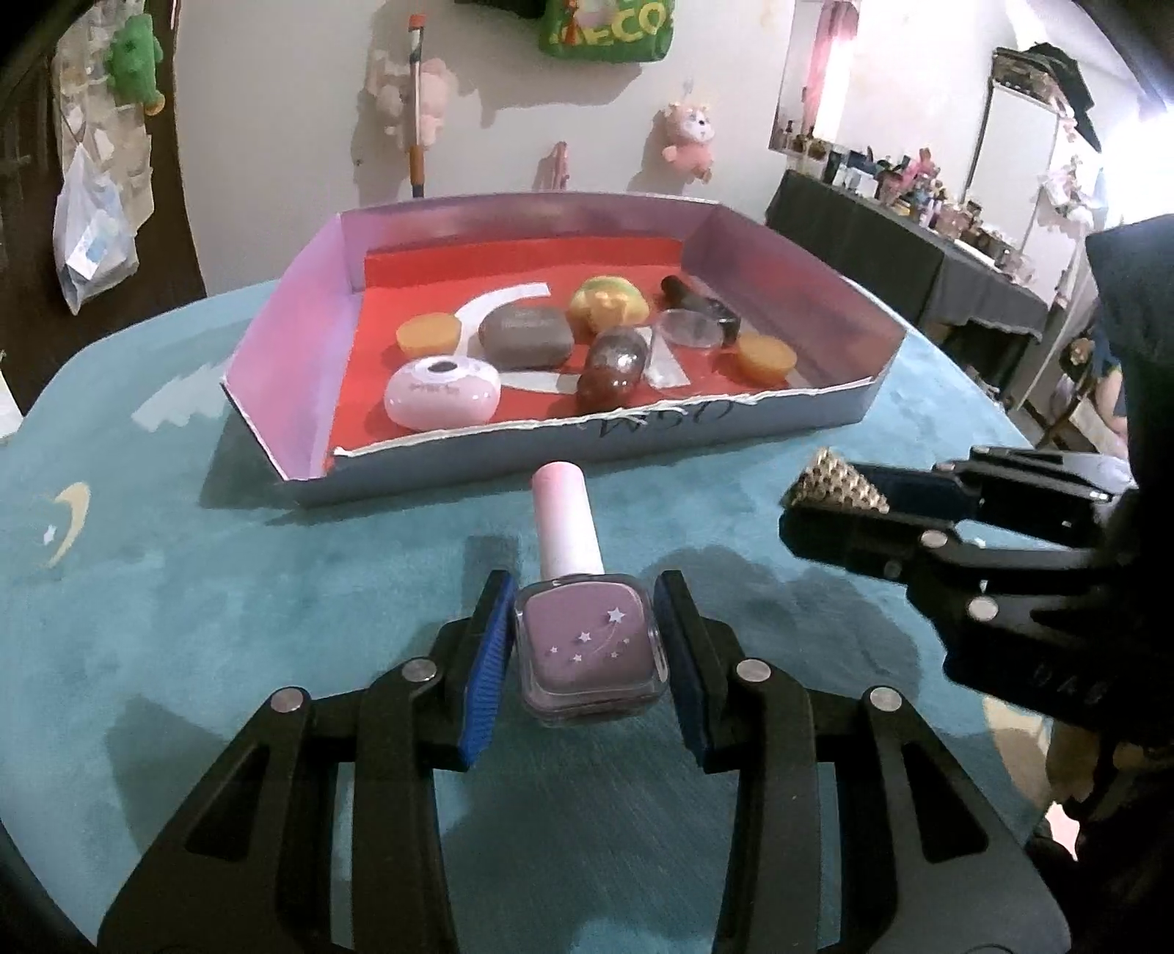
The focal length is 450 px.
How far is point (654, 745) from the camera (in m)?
0.120
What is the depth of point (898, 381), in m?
0.291
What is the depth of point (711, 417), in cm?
18.5
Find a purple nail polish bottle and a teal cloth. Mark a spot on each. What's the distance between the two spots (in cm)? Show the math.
Purple nail polish bottle: at (588, 637), depth ≈ 10.2 cm
Teal cloth: at (617, 849), depth ≈ 9.6 cm
Difference across the image ≈ 7.0 cm
Depth difference = 10.2 - 9.6 = 0.6 cm
Distance = √(difference across the image² + depth difference²) = √(7.0² + 0.6²) = 7.0 cm
